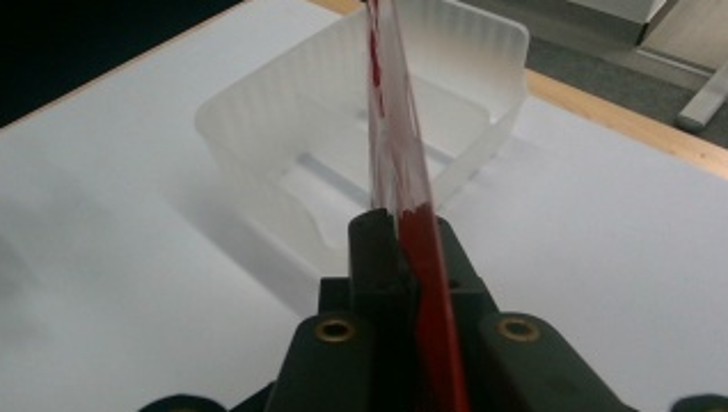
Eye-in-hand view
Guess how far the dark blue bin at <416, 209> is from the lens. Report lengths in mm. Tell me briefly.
I can't answer that: there isn't a dark blue bin in the photo.
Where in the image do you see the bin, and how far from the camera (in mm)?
<307, 117>, 399 millimetres
